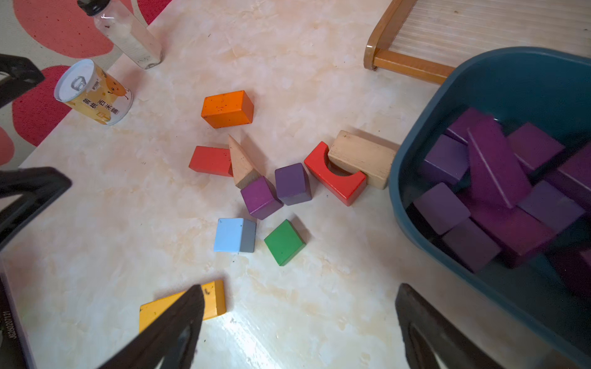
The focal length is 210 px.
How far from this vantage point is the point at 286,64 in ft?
0.977

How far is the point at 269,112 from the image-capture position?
279 millimetres

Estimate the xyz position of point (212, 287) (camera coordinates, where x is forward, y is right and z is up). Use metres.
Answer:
(0.211, -0.081, -0.094)

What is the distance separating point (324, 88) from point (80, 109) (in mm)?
378

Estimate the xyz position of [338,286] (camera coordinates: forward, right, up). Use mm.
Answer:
(195, 40, -87)

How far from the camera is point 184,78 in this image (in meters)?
0.348

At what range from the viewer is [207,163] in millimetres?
260

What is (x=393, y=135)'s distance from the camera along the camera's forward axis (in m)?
0.225

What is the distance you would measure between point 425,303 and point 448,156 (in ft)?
0.447

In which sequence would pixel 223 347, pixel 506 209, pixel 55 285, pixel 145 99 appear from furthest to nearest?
1. pixel 145 99
2. pixel 55 285
3. pixel 223 347
4. pixel 506 209

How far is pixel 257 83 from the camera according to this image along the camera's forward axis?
0.302m

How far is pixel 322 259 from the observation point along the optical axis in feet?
0.676

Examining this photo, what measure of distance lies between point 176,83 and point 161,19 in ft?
0.650

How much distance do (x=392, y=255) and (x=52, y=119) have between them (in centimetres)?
65.9

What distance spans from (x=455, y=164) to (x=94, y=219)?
17.42 inches

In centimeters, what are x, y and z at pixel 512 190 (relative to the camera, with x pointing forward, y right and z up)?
(15.7, 16.5, -0.4)

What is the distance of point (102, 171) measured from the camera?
0.330 m

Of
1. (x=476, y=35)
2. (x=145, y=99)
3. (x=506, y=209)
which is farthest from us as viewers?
(x=145, y=99)

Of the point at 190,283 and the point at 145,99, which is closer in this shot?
the point at 190,283

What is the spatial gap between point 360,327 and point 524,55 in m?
0.234

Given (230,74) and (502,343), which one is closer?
(502,343)

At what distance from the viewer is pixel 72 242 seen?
0.982 ft

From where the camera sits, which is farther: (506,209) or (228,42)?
(228,42)
